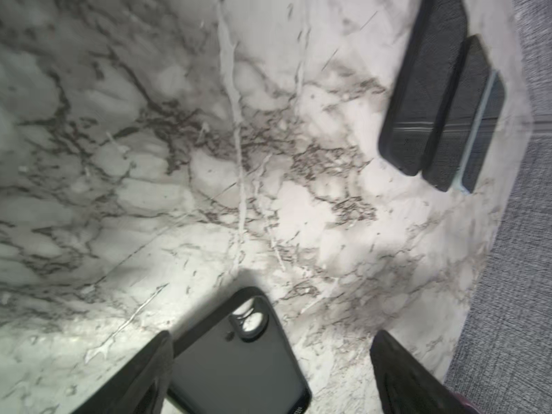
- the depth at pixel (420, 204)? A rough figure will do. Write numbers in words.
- twenty-eight centimetres
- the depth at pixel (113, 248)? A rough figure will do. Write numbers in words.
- ten centimetres
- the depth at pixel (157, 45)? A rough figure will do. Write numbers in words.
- ten centimetres
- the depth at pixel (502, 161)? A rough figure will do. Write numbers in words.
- forty-six centimetres
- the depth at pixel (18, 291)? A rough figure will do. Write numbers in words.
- nine centimetres
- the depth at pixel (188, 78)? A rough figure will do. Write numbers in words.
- eleven centimetres
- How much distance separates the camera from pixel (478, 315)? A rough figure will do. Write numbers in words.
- sixty-two centimetres
